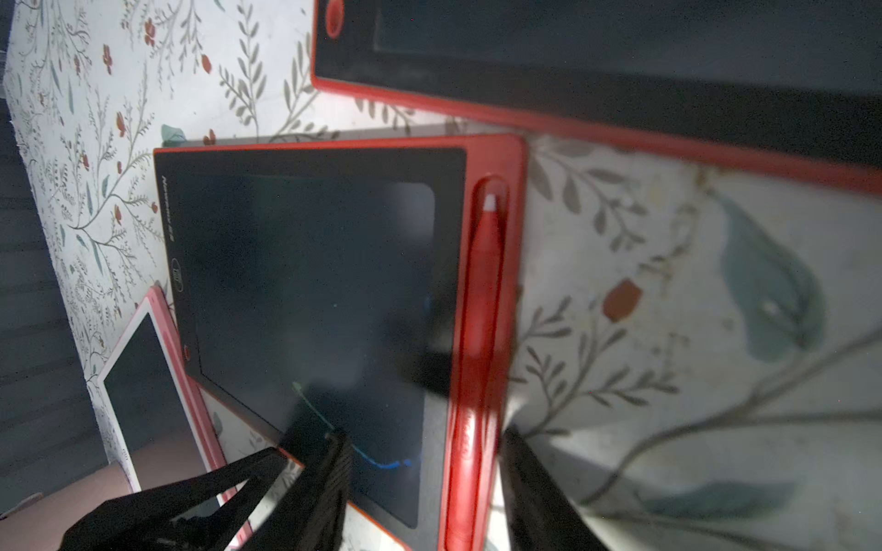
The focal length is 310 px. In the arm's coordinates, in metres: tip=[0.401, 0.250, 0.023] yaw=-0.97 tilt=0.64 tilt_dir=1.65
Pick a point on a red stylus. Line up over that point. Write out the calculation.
Red stylus: at (485, 255)
Going straight down, the gripper lands at: (441, 433)
Error right in the picture ≈ 0.015 m
Error up in the picture ≈ 0.057 m
Picture right, in the arm's axes = (cos(yaw), sin(yaw)) = (cos(-0.97), sin(-0.97)) = (0.565, -0.825)
Picture up, in the arm's axes = (-sin(yaw), cos(yaw)) = (0.825, 0.565)
Move = error right · picture right + error up · picture up = 0.015 · (0.565, -0.825) + 0.057 · (0.825, 0.565) = (0.055, 0.020) m
Goal = tip + move = (0.401, 0.250) + (0.055, 0.020) = (0.456, 0.270) m
Length of the move = √(0.055² + 0.020²) = 0.059 m
Lined up to begin with (within 0.02 m)? 0.059 ≥ 0.02, so no
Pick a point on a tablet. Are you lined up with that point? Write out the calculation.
Tablet: at (317, 238)
Going straight down, the gripper lands at: (441, 433)
Error right in the picture ≈ -0.054 m
Error up in the picture ≈ 0.058 m
Picture right, in the arm's axes = (cos(yaw), sin(yaw)) = (cos(-0.97), sin(-0.97)) = (0.565, -0.825)
Picture up, in the arm's axes = (-sin(yaw), cos(yaw)) = (0.825, 0.565)
Move = error right · picture right + error up · picture up = -0.054 · (0.565, -0.825) + 0.058 · (0.825, 0.565) = (0.017, 0.077) m
Goal = tip + move = (0.401, 0.250) + (0.017, 0.077) = (0.418, 0.327) m
Length of the move = √(0.017² + 0.077²) = 0.079 m
Lined up (within 0.02 m)? 0.079 ≥ 0.02, so no
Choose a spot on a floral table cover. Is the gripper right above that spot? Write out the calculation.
Floral table cover: at (696, 375)
Going straight down, the gripper lands at: (441, 433)
Error right in the picture ≈ 0.061 m
Error up in the picture ≈ 0.034 m
Picture right, in the arm's axes = (cos(yaw), sin(yaw)) = (cos(-0.97), sin(-0.97)) = (0.565, -0.825)
Picture up, in the arm's axes = (-sin(yaw), cos(yaw)) = (0.825, 0.565)
Move = error right · picture right + error up · picture up = 0.061 · (0.565, -0.825) + 0.034 · (0.825, 0.565) = (0.063, -0.031) m
Goal = tip + move = (0.401, 0.250) + (0.063, -0.031) = (0.464, 0.219) m
Length of the move = √(0.063² + (-0.031)²) = 0.070 m
Lined up (within 0.02 m)? 0.070 ≥ 0.02, so no
